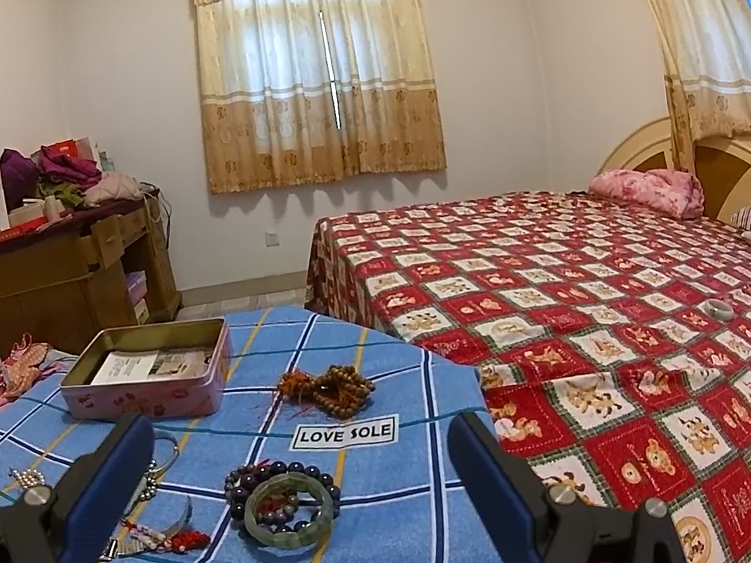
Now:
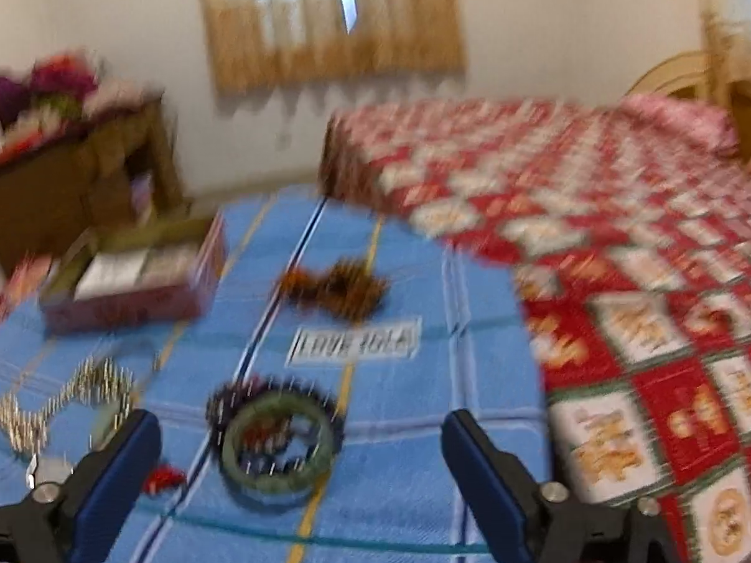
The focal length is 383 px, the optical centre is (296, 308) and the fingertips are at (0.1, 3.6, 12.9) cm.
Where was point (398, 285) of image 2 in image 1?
[382, 385]
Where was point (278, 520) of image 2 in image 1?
out of view
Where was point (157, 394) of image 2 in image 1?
[179, 476]
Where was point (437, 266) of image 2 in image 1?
[416, 366]
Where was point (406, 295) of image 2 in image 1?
[388, 393]
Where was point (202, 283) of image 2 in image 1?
[215, 380]
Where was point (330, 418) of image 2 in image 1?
[330, 489]
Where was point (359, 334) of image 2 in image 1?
[350, 426]
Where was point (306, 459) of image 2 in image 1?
[311, 521]
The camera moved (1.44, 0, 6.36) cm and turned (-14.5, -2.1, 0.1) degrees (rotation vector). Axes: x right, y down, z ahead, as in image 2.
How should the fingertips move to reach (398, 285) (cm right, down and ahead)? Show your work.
Match in image 1: (382, 385)
Lens distortion: small
Corrected for the turn = (382, 385) rotated by (14.5, 2.1, -0.1) degrees = (395, 287)
Shift in x = 395 - 398 = -3 px, too small to triangulate
Depth by eye ≈ 31.7 cm
Right of the camera ≈ 8.6 cm
Down from the camera ≈ -2.0 cm
From the fingertips = (right, down, depth) - fingertips = (8.6, -2.0, 31.7) - (0.1, 3.6, 12.9) = (8.5, -5.6, 18.8) cm
Between the fingers? no
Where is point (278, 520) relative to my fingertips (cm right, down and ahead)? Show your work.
Match in image 1: out of view, so can't triangulate
Depth by eye ≈ 17.7 cm
Right of the camera ≈ -1.0 cm
Down from the camera ≈ 11.0 cm
From the fingertips = (right, down, depth) - fingertips = (-1.0, 11.0, 17.7) - (0.1, 3.6, 12.9) = (-1.1, 7.4, 4.8) cm
Between the fingers? no
